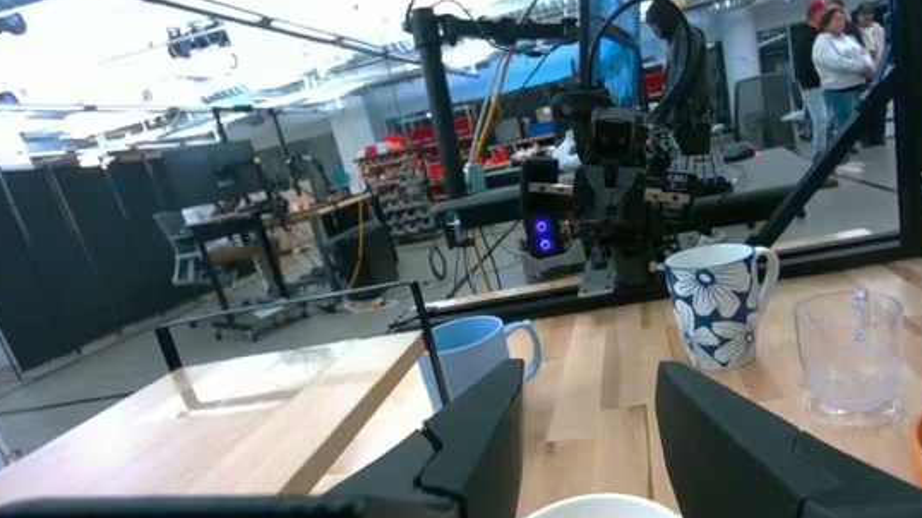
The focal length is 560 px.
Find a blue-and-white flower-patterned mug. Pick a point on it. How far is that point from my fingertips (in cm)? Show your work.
Where the fingertips would meet: at (592, 383), depth ≈ 11.0 cm
Blue-and-white flower-patterned mug: at (720, 295), depth ≈ 50.4 cm
Ahead = object depth - fingertip depth = 50.4 - 11.0 = 39.4 cm
Right of the fingertips ≈ 15.3 cm
Down from the fingertips ≈ -1.1 cm
Total distance = √(ahead² + right² + down²) = √(39.4² + 15.3² + (-1.1)²) = 42.3 cm
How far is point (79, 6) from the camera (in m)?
4.118
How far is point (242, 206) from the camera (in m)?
4.296
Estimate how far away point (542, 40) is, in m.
1.307
